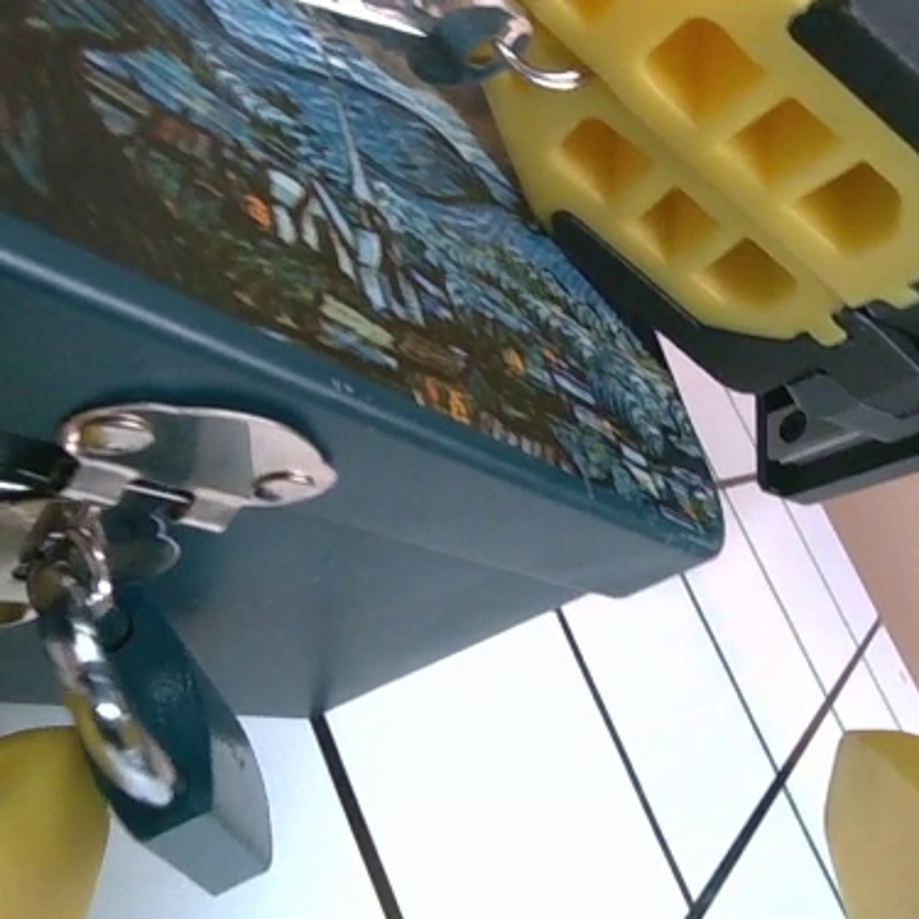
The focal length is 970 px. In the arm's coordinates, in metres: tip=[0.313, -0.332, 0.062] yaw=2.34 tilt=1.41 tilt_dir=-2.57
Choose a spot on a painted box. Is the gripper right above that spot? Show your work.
Painted box: pixel (40, 295)
Going straight down, the gripper lands at: (113, 917)
Error right in the image: about -0.059 m
Error up in the image: about 0.000 m
Image right, in the arm's axes = (cos(yaw), sin(yaw)) = (cos(2.34), sin(2.34)) = (-0.696, 0.718)
Image up, in the arm's axes = (-sin(yaw), cos(yaw)) = (-0.718, -0.696)
Move = error right * image right + error up * image up = -0.059 * (-0.696, 0.718) + 0.000 * (-0.718, -0.696) = (0.041, -0.042) m
Target = tip + move = (0.313, -0.332) + (0.041, -0.042) = (0.354, -0.374) m
Length of the move = sqrt(0.041^2 + (-0.042)^2) = 0.059 m
Lined up (within 0.02 m)? 0.059 >= 0.02, so no
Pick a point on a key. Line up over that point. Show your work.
Key: pixel (383, 15)
Going straight down, the gripper lands at: (113, 917)
Error right in the image: about -0.044 m, ignoring height (the point only appears right of the landing spot because of the viewpoint)
Error up in the image: about 0.068 m
Image right, in the arm's axes = (cos(yaw), sin(yaw)) = (cos(2.34), sin(2.34)) = (-0.696, 0.718)
Image up, in the arm's axes = (-sin(yaw), cos(yaw)) = (-0.718, -0.696)
Move = error right * image right + error up * image up = -0.044 * (-0.696, 0.718) + 0.068 * (-0.718, -0.696) = (-0.018, -0.079) m
Target = tip + move = (0.313, -0.332) + (-0.018, -0.079) = (0.295, -0.411) m
Length of the move = sqrt((-0.018)^2 + (-0.079)^2) = 0.081 m
Lined up to begin with (within 0.02 m)? 0.081 >= 0.02, so no
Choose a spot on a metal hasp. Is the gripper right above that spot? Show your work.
Metal hasp: pixel (175, 459)
Going straight down, the gripper lands at: (113, 917)
Error right in the image: about -0.043 m, ignoring height (the point only appears right of the landing spot because of the viewpoint)
Error up in the image: about 0.006 m
Image right, in the arm's axes = (cos(yaw), sin(yaw)) = (cos(2.34), sin(2.34)) = (-0.696, 0.718)
Image up, in the arm's axes = (-sin(yaw), cos(yaw)) = (-0.718, -0.696)
Move = error right * image right + error up * image up = -0.043 * (-0.696, 0.718) + 0.006 * (-0.718, -0.696) = (0.026, -0.035) m
Target = tip + move = (0.313, -0.332) + (0.026, -0.035) = (0.339, -0.367) m
Length of the move = sqrt(0.026^2 + (-0.035)^2) = 0.044 m
Lined up (within 0.02 m)? 0.044 >= 0.02, so no
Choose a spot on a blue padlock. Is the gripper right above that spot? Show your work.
Blue padlock: pixel (194, 780)
Going straight down, the gripper lands at: (113, 917)
Error right in the image: about -0.023 m, ignoring height (the point only appears right of the landing spot because of the viewpoint)
Error up in the image: about -0.006 m, ignoring height (the point only appears above the landing spot because of the viewpoint)
Image right, in the arm's axes = (cos(yaw), sin(yaw)) = (cos(2.34), sin(2.34)) = (-0.696, 0.718)
Image up, in the arm's axes = (-sin(yaw), cos(yaw)) = (-0.718, -0.696)
Move = error right * image right + error up * image up = -0.023 * (-0.696, 0.718) + (-0.006) * (-0.718, -0.696) = (0.020, -0.012) m
Target = tip + move = (0.313, -0.332) + (0.020, -0.012) = (0.333, -0.344) m
Length of the move = sqrt(0.020^2 + (-0.012)^2) = 0.023 m
Lined up (within 0.02 m)? 0.023 >= 0.02, so no
